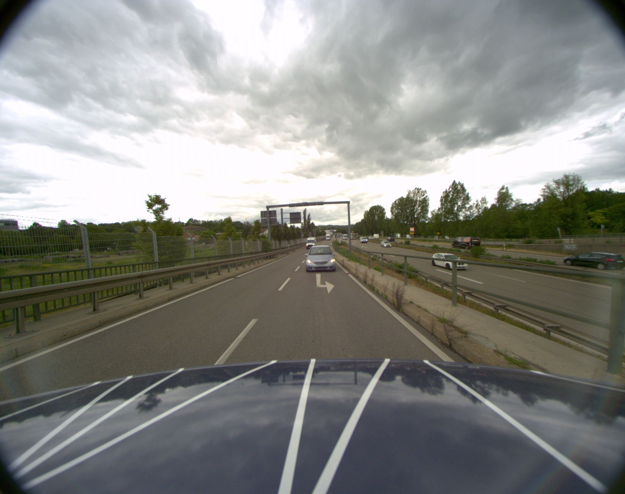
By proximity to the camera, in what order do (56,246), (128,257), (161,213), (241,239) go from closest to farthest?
(56,246) → (128,257) → (161,213) → (241,239)

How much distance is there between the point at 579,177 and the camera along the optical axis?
41.4 metres

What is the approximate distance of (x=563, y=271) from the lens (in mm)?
17436

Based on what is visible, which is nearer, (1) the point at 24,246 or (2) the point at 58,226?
(1) the point at 24,246

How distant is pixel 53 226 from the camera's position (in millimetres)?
5375

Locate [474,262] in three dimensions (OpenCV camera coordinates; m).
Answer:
(18.97, 1.52, 25.87)

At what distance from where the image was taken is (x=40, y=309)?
408 centimetres

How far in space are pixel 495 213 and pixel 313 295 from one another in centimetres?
6862

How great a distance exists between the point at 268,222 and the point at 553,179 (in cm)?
5635

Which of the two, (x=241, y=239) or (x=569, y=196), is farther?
(x=569, y=196)

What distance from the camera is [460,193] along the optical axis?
6963 cm

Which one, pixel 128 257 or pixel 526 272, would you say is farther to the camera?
pixel 526 272

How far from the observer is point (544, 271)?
61.3 feet

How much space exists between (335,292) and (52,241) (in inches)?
300

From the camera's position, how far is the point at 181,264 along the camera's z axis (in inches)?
378

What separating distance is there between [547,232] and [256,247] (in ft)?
202

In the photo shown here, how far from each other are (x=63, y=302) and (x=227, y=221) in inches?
593

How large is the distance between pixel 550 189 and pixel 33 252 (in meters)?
65.9

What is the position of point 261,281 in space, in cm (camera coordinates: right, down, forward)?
(-258, 159, 1081)

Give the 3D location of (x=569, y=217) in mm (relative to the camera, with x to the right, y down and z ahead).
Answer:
(49054, -6132, 42128)

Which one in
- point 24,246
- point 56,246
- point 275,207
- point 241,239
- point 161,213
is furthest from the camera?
point 275,207

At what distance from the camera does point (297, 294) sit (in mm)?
7690

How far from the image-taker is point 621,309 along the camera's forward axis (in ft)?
6.61
